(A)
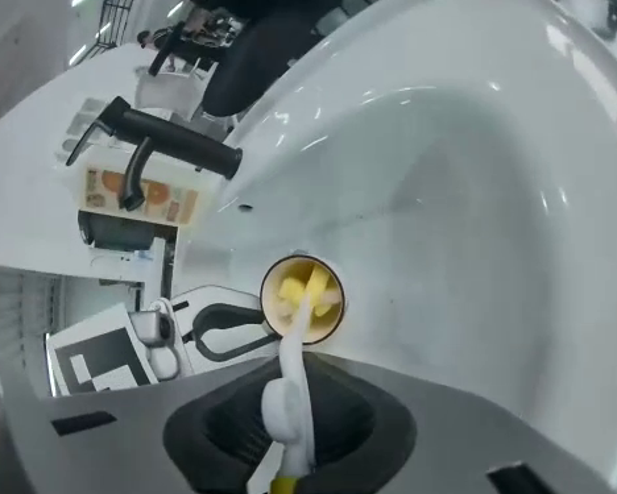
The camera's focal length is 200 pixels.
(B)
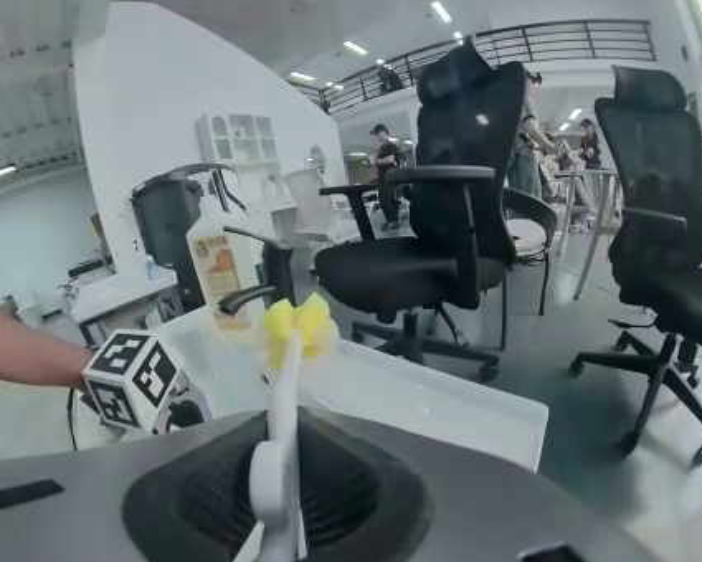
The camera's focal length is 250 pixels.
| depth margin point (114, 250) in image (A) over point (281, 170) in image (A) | 101.7 centimetres |
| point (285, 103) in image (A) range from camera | 19.6 centimetres |
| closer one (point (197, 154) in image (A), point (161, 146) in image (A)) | Point (161, 146) in image (A) |
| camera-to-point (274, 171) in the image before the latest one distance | 21.2 centimetres |
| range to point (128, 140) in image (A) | 16.2 centimetres |
